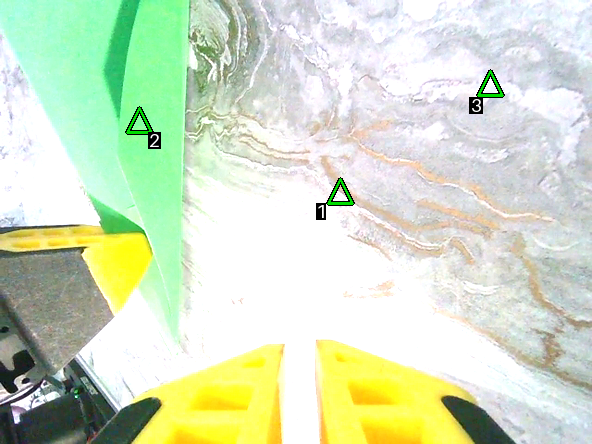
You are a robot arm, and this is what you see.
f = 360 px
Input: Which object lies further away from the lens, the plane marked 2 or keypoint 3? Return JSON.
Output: {"value": "plane marked 2"}
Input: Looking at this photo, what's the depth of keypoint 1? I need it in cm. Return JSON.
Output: {"value_cm": 12.7}
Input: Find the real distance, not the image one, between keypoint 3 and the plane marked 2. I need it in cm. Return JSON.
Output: {"value_cm": 15.7}
